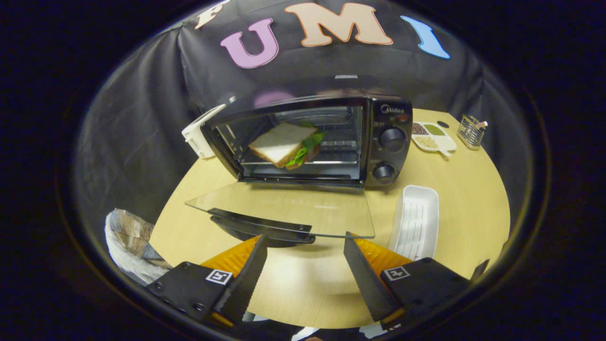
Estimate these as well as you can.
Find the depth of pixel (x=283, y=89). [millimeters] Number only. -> 259
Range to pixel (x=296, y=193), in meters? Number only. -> 0.322
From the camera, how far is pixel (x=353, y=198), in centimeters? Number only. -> 28.5
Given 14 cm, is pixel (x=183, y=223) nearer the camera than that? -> no
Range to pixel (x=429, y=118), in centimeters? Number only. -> 41.5
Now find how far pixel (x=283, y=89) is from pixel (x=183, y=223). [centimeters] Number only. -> 48.7
